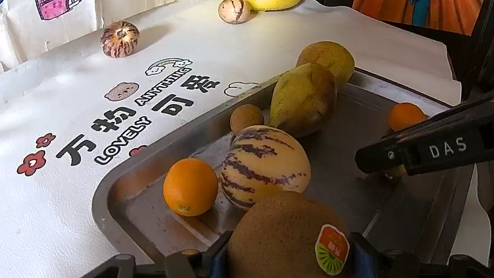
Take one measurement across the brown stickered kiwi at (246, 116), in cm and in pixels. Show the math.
Real size ≈ 2.6 cm
Endpoints: (230, 123), (261, 111)
Apparent size = sqrt((261 - 230)^2 + (123 - 111)^2) = 33 px
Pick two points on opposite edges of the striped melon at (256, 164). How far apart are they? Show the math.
Real size ≈ 4.9 cm
Endpoints: (220, 176), (303, 150)
Apparent size = sqrt((303 - 220)^2 + (176 - 150)^2) = 87 px
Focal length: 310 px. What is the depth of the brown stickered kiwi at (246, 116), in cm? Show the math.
Depth = focal length * real size / apparent size = 310 * 2.6 / 33 = 24.4 cm
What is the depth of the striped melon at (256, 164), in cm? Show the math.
Depth = focal length * real size / apparent size = 310 * 4.9 / 87 = 17.5 cm
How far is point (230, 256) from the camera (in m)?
0.121
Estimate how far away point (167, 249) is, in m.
0.162
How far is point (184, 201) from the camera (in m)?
0.165
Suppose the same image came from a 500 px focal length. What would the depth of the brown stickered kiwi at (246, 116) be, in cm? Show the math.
Depth = focal length * real size / apparent size = 500 * 2.6 / 33 = 39.4 cm
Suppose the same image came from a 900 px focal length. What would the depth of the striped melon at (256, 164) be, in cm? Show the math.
Depth = focal length * real size / apparent size = 900 * 4.9 / 87 = 50.7 cm
